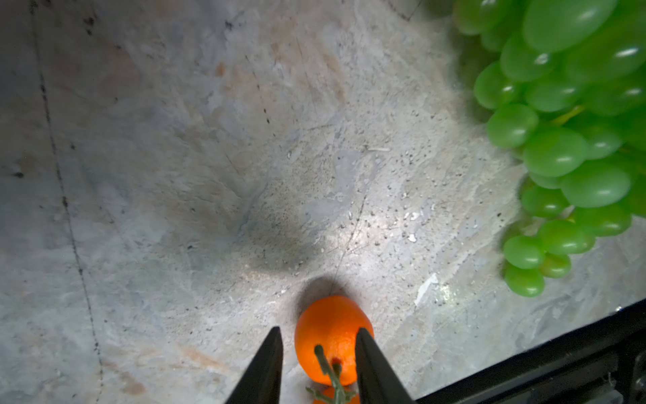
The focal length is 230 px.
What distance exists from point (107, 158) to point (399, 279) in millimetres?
164

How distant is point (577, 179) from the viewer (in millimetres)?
96

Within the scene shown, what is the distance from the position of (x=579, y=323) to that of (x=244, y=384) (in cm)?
24.9

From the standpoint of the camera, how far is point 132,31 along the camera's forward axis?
93 mm

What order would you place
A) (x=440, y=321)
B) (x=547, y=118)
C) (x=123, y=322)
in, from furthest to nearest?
(x=440, y=321) → (x=123, y=322) → (x=547, y=118)

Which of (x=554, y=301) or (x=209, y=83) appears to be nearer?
(x=209, y=83)

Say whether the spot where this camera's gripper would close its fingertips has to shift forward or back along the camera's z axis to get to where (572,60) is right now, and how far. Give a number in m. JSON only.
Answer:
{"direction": "back", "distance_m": 0.024}

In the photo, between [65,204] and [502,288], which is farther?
[502,288]

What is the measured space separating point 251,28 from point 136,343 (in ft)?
0.54

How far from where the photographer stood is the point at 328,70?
10.7 centimetres

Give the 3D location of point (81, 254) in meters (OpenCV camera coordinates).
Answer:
(-0.116, 0.021, 0.111)

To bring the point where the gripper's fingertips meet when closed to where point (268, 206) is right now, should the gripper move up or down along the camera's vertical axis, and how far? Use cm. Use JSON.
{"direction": "up", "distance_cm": 5.2}

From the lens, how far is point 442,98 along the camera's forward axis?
0.384ft

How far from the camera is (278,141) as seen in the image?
0.11m

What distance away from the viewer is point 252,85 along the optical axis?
10.4cm

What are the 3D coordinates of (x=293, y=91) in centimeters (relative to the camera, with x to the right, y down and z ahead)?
(-1.2, -5.1, 10.7)

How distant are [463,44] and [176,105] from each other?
0.14 meters

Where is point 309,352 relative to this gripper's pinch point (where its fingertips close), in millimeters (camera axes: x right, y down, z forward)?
(-3, 17, 19)

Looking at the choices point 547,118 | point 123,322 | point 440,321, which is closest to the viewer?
point 547,118

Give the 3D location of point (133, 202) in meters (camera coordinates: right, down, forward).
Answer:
(-0.089, -0.003, 0.109)

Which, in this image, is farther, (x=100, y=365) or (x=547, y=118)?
(x=100, y=365)

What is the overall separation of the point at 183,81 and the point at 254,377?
11.2cm

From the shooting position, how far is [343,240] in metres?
0.13

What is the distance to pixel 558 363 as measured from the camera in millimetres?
178

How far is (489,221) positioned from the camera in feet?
0.46

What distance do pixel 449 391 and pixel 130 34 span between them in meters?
0.28

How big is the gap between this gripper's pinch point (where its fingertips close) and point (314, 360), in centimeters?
2.8
